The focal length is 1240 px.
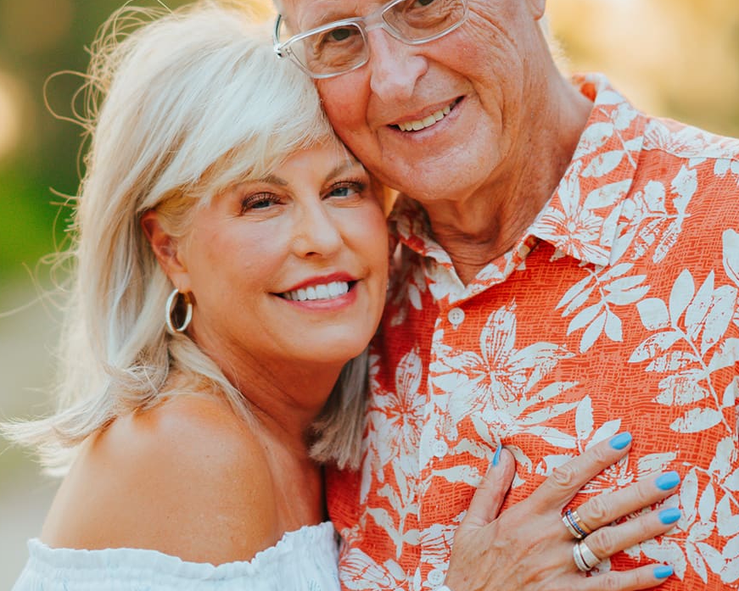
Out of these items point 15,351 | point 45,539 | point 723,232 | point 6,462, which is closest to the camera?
point 723,232

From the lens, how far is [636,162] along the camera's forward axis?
7.43 feet

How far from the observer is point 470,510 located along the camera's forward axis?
2.23 metres

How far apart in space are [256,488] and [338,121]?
0.73 m

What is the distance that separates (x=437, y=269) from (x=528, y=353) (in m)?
0.34

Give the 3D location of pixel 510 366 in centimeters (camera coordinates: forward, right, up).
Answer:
(223, 25, -13)

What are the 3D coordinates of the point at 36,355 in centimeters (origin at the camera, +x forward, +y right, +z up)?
(1454, -381, -68)

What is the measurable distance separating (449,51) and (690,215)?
21.1 inches

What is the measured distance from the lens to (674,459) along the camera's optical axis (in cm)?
206

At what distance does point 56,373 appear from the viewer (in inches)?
126

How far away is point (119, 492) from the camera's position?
2.35m

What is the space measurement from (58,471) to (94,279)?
51cm

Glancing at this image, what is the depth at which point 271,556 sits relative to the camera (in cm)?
235

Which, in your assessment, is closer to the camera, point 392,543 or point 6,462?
point 392,543

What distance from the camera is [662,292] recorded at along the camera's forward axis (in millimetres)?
2107

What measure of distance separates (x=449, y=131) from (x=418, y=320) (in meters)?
0.42

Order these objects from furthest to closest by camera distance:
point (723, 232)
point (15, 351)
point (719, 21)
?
point (15, 351)
point (719, 21)
point (723, 232)

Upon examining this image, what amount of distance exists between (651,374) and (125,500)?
989 mm

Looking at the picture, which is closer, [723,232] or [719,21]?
[723,232]

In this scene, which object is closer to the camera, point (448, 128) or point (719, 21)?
point (448, 128)

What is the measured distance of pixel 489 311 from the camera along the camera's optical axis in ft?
7.58

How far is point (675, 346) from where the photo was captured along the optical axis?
2.07 meters

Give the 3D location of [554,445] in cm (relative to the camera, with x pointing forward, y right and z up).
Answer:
(216, 32, -26)
